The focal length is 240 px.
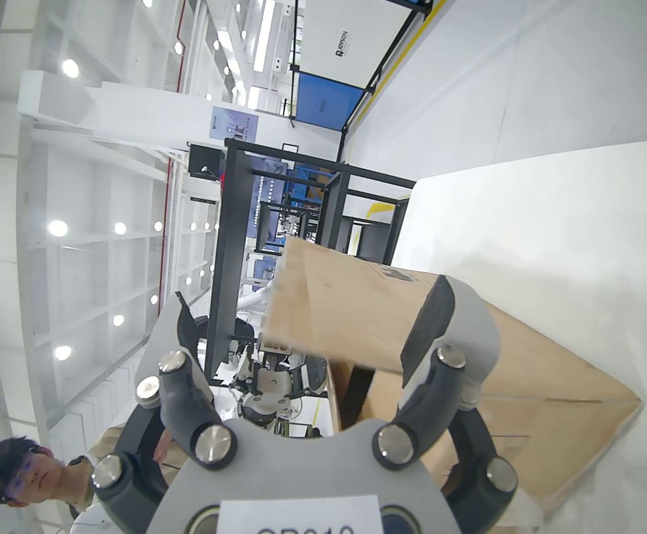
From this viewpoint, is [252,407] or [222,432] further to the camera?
[252,407]

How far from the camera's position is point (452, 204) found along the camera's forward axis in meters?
0.433

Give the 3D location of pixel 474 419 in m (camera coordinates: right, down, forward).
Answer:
(0.050, 0.047, 0.073)

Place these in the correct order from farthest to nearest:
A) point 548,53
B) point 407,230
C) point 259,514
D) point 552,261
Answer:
1. point 548,53
2. point 407,230
3. point 552,261
4. point 259,514

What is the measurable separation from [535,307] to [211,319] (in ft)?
2.613

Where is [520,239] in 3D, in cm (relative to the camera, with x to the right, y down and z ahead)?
(25.4, -3.5, 28.9)

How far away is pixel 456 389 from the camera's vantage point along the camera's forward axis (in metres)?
0.065

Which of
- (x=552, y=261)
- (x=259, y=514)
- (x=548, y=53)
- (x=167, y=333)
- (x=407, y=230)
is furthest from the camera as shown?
(x=548, y=53)

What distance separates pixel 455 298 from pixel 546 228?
285 mm

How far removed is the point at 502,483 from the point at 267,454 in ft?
0.205

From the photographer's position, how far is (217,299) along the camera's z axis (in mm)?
787

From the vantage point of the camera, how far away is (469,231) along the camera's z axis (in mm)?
382

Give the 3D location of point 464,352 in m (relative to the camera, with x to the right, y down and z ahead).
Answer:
(0.043, 0.024, 0.069)

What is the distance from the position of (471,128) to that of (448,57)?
2.449 feet

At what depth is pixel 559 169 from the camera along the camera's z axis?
0.245 meters

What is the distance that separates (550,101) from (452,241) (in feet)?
3.204

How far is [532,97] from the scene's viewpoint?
2.974ft

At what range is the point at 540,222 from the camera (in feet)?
0.866

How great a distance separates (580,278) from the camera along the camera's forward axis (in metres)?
0.216

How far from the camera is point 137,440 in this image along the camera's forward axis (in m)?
0.067

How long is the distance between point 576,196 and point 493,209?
111mm

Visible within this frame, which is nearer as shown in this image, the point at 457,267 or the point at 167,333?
the point at 167,333

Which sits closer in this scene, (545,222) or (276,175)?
(545,222)
